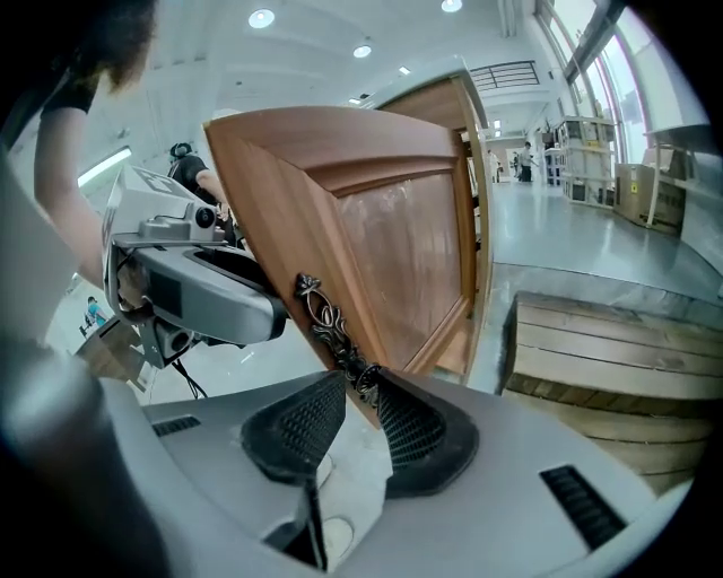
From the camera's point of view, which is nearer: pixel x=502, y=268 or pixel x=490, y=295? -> Pixel x=502, y=268
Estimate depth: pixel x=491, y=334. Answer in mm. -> ~620 mm
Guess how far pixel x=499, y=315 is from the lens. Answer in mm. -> ~618 mm
